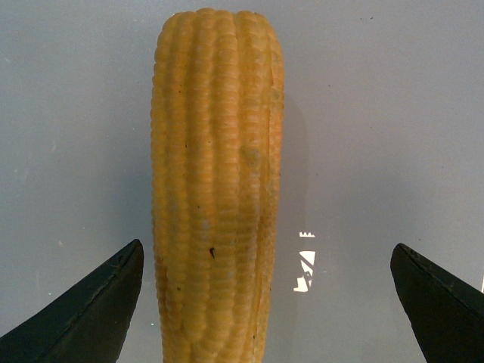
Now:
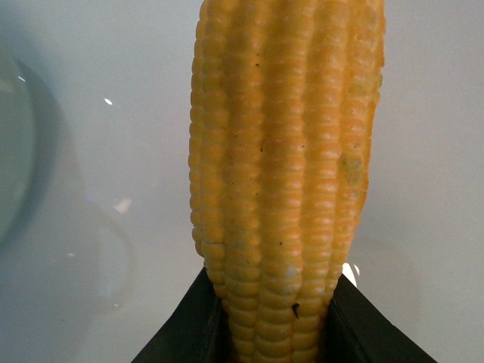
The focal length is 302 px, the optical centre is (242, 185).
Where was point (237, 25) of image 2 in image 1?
moved
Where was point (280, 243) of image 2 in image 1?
moved
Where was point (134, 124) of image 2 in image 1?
out of view
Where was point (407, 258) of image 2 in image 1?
[355, 225]
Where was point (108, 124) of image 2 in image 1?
out of view
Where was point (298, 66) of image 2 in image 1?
moved
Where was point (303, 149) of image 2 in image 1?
moved
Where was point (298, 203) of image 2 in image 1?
moved
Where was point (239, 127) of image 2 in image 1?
moved
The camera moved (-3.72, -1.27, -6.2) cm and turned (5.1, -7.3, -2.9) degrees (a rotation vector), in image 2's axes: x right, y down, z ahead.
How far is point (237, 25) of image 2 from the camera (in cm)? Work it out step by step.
Same point in image 1: it moved, so can't triangulate
Estimated depth ≈ 6.4 cm
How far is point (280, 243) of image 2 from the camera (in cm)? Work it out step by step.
Same point in image 1: it moved, so can't triangulate
Estimated depth ≈ 6.5 cm
